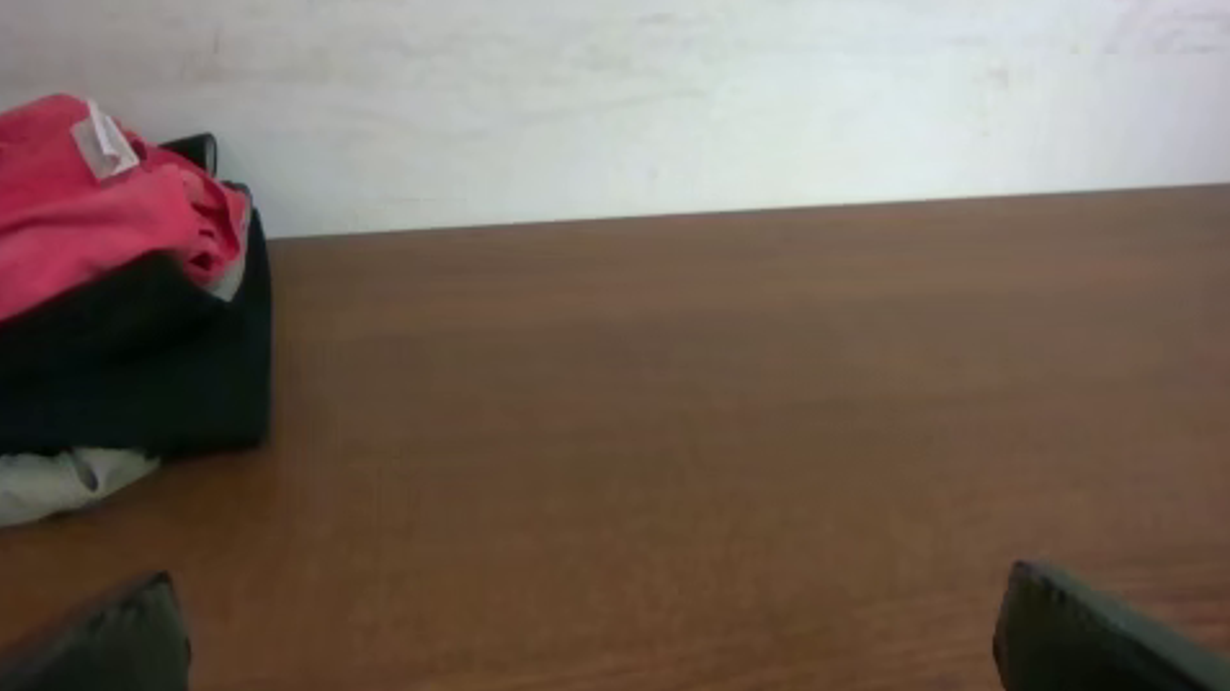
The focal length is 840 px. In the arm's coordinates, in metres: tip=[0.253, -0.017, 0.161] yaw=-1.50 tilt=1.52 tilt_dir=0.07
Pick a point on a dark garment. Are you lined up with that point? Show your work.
Dark garment: pixel (127, 367)
Going straight down, the gripper lands: below the picture
Error right in the picture ≈ -0.214 m
Error up in the picture ≈ 0.254 m
Picture right, in the arm's axes = (cos(yaw), sin(yaw)) = (cos(-1.50), sin(-1.50)) = (0.071, -0.997)
Picture up, in the arm's axes = (-sin(yaw), cos(yaw)) = (0.997, 0.071)
Move = error right × picture right + error up × picture up = -0.214 × (0.071, -0.997) + 0.254 × (0.997, 0.071) = (0.238, 0.231) m
Target = tip + move = (0.253, -0.017) + (0.238, 0.231) = (0.491, 0.214) m
Distance to move = √(0.238² + 0.231²) = 0.332 m
Lined up (within 0.02 m)? 0.332 ≥ 0.02, so no
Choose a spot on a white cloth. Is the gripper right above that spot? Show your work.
White cloth: pixel (32, 488)
Going straight down, the gripper lands: below the picture
Error right in the picture ≈ -0.229 m
Error up in the picture ≈ 0.194 m
Picture right, in the arm's axes = (cos(yaw), sin(yaw)) = (cos(-1.50), sin(-1.50)) = (0.071, -0.997)
Picture up, in the arm's axes = (-sin(yaw), cos(yaw)) = (0.997, 0.071)
Move = error right × picture right + error up × picture up = -0.229 × (0.071, -0.997) + 0.194 × (0.997, 0.071) = (0.177, 0.242) m
Target = tip + move = (0.253, -0.017) + (0.177, 0.242) = (0.430, 0.225) m
Distance to move = √(0.177² + 0.242²) = 0.300 m
Lined up (within 0.02 m)? 0.300 ≥ 0.02, so no
